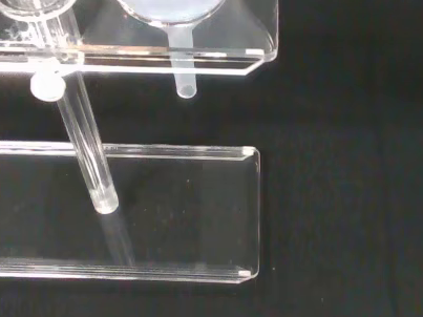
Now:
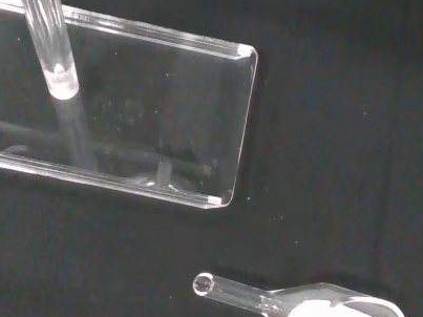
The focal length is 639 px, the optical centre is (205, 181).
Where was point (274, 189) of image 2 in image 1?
[293, 257]
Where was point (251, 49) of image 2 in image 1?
[253, 149]
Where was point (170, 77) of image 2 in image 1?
[190, 182]
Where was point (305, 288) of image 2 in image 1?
out of view
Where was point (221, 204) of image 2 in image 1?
[251, 275]
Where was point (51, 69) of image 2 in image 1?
[95, 188]
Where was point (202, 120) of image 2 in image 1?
[222, 211]
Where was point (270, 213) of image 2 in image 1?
[294, 277]
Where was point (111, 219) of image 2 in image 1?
[160, 304]
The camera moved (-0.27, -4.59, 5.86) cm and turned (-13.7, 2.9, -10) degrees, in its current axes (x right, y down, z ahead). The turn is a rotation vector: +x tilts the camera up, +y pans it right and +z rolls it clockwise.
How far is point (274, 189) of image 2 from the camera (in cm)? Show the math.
Match in image 1: (293, 257)
Lens distortion: small
Without the rotation = (293, 257) rotated by (13.7, -2.9, 10) degrees = (259, 115)
Shift in y = 115 - 189 = -74 px
Pixels from centre = 115 - 181 = -66 px
Depth = (focal length * move down - pixels from centre * move ahead) / shift = (639 * (-4.59) - (-66) * 5.86) / (-74) = (-2933.01 - (-386.76)) / (-74) = -2546.25 / (-74) = 34.4 cm
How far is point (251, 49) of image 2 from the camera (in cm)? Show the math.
Match in image 1: (253, 149)
Lens distortion: small
Without the rotation = (253, 149) rotated by (13.7, -2.9, 10) degrees = (241, -2)
Shift in y = -2 - 49 = -51 px
Pixels from centre = -2 - 181 = -183 px
Depth = (focal length * move down - pixels from centre * move ahead) / shift = (639 * (-4.59) - (-183) * 5.86) / (-51) = (-2933.01 - (-1072.38)) / (-51) = -1860.63 / (-51) = 36.5 cm
